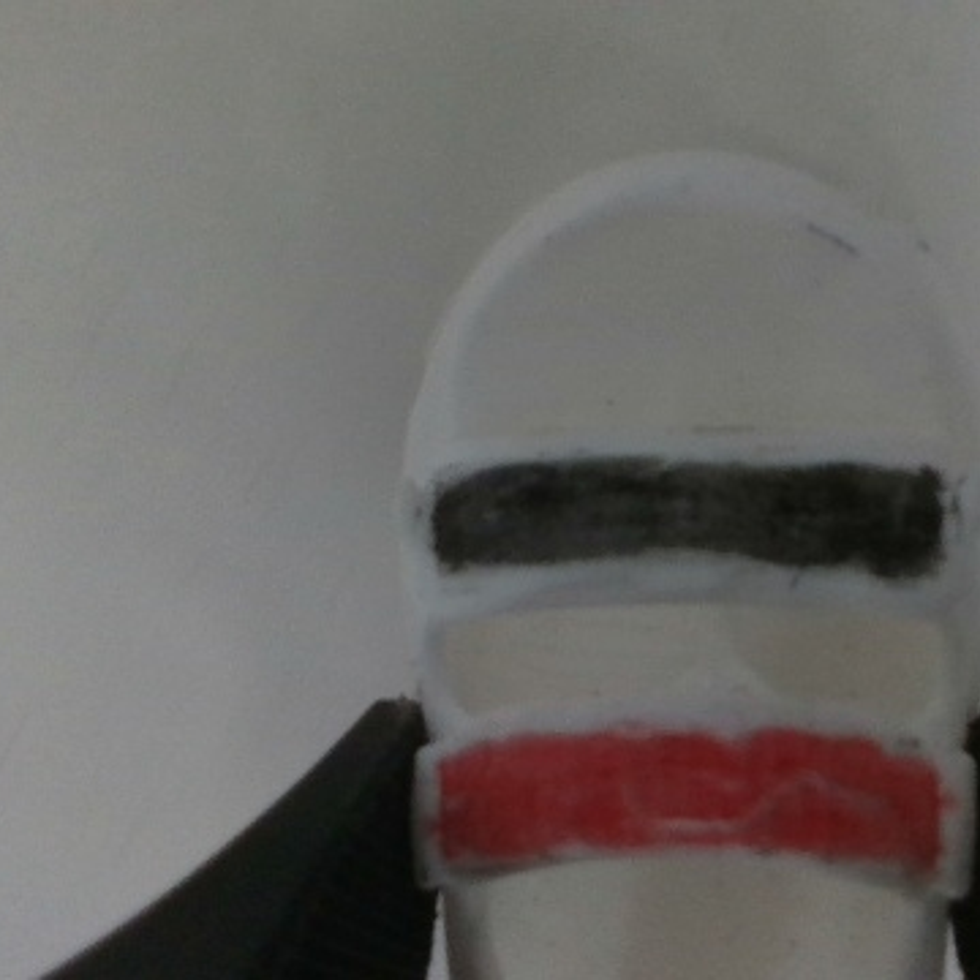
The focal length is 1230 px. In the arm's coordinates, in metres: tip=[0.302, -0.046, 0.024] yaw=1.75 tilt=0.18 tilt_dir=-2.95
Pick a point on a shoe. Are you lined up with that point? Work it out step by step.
Shoe: at (687, 545)
Spot straight below the gripper: (678, 828)
Gap right in the image ~ 0.000 m
Gap up in the image ~ 0.032 m
Image right, in the arm's axes = (cos(yaw), sin(yaw)) = (cos(1.75), sin(1.75)) = (-0.178, 0.984)
Image up, in the arm's axes = (-sin(yaw), cos(yaw)) = (-0.984, -0.178)
Move = gap right * image right + gap up * image up = 0.000 * (-0.178, 0.984) + 0.032 * (-0.984, -0.178) = (-0.031, -0.006) m
Target = tip + move = (0.302, -0.046) + (-0.031, -0.006) = (0.271, -0.052) m
Distance to move = sqrt((-0.031)**2 + (-0.006)**2) = 0.032 m
Lined up (within 0.02 m)? 0.032 >= 0.02, so no
